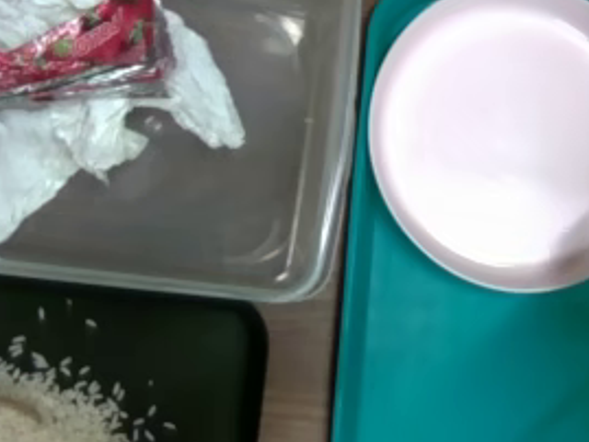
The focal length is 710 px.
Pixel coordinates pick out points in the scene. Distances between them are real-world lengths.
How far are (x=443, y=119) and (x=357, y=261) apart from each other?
10.2cm

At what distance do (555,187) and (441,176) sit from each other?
74mm

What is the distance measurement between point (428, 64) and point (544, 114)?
8.0cm

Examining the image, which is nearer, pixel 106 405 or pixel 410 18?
pixel 106 405

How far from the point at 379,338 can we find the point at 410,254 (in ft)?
0.175

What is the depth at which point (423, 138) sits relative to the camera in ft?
1.413

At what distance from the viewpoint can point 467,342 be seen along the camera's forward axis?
42.0 cm

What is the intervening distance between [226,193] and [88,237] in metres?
0.081

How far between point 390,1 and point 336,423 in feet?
0.831

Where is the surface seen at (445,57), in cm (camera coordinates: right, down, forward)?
(9.3, -10.0, 43.7)

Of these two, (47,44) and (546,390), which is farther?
(546,390)

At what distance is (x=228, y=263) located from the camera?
1.385 ft

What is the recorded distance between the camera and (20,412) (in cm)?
40.5

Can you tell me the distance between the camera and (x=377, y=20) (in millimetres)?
434

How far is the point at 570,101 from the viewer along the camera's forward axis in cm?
43.8

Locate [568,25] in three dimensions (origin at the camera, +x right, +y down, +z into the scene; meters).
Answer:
(0.171, -0.122, 0.436)

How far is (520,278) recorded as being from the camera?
0.418 m

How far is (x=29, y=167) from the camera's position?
406mm

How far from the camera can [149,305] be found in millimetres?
415

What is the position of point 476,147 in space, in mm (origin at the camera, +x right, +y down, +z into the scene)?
(112, -45, 433)

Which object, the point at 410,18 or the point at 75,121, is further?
the point at 410,18
